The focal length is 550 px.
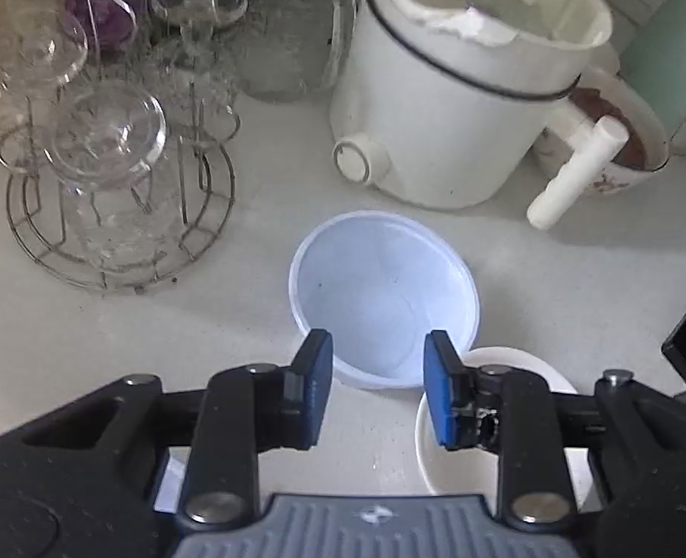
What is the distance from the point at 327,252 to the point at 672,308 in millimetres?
334

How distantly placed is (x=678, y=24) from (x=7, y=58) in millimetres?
647

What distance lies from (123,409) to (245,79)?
405mm

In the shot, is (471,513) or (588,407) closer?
(471,513)

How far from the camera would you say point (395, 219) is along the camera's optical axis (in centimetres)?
36.3

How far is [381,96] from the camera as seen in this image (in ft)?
1.194

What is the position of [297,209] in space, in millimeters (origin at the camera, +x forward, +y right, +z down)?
(407, -34, -51)

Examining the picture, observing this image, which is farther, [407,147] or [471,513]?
[407,147]

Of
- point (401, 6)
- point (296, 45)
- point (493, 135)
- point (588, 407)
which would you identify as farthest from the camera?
point (296, 45)

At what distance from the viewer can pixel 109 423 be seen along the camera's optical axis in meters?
0.080

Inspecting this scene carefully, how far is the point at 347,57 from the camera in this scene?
15.18 inches

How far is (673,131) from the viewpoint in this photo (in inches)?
22.05

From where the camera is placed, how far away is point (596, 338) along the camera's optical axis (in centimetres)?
41.3

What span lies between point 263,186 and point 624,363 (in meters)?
0.320

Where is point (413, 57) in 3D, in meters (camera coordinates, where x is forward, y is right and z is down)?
(0.323, 0.043, -0.137)

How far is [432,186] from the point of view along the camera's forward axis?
407 millimetres

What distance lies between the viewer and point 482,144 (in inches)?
14.47

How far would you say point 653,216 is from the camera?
513 mm

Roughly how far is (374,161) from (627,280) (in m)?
0.258

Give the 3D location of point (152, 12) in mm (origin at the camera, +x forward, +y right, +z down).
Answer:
(297, -120, -159)

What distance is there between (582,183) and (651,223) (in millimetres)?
187

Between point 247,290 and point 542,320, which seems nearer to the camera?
point 247,290

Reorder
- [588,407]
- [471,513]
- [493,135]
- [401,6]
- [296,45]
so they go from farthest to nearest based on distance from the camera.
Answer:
[296,45], [493,135], [401,6], [588,407], [471,513]
